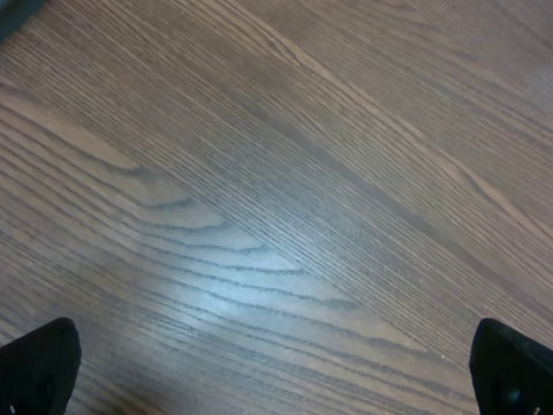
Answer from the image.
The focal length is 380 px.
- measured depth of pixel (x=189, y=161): 26.2 centimetres
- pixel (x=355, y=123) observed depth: 31.3 centimetres
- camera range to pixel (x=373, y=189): 30.3 centimetres
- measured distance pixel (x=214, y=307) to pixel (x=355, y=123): 18.4 centimetres
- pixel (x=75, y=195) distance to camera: 23.5 centimetres
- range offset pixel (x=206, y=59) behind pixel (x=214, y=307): 3.9 centimetres
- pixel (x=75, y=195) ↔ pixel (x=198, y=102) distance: 10.7 centimetres
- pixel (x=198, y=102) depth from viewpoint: 27.5 centimetres
